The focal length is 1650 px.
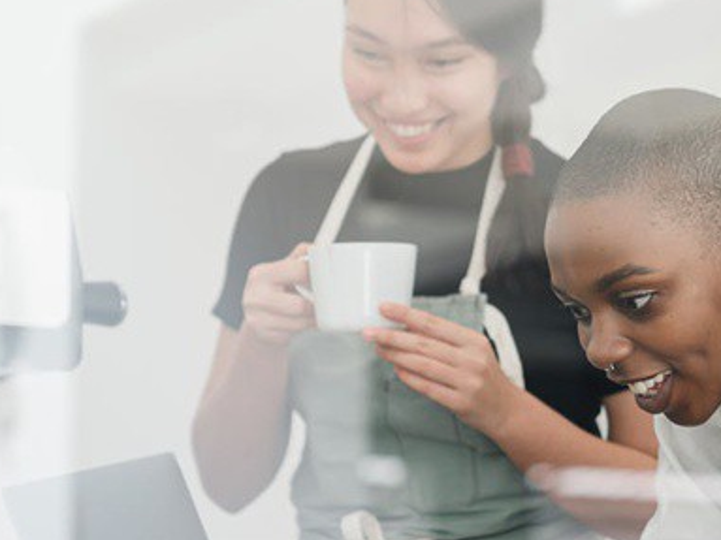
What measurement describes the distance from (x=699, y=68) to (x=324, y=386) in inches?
19.3

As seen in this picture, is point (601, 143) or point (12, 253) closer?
point (12, 253)

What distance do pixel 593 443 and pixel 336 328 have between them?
0.86 ft

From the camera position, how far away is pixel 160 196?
1502 mm

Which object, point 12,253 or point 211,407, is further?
point 211,407

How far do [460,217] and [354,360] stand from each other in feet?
0.56

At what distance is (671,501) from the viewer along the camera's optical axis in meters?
1.52

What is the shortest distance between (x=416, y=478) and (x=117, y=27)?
19.7 inches

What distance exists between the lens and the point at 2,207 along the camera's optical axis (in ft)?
3.93

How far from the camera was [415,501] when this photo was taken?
1.52 metres

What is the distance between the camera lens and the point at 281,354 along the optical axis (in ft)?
4.96

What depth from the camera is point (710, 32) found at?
1647 mm

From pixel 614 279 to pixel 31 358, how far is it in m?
0.52

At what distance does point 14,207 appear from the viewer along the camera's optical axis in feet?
3.96

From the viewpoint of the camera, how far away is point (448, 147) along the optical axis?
61.8 inches

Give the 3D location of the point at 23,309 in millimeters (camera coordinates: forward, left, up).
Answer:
(1197, 242, -29)

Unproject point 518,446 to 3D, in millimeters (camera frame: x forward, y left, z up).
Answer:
(1518, -147, -164)

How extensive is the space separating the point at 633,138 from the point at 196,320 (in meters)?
0.43

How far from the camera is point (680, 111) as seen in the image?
1541mm

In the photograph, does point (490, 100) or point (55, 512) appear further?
point (490, 100)

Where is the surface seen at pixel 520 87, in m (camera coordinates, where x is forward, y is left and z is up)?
(1.58, -0.15, 0.18)
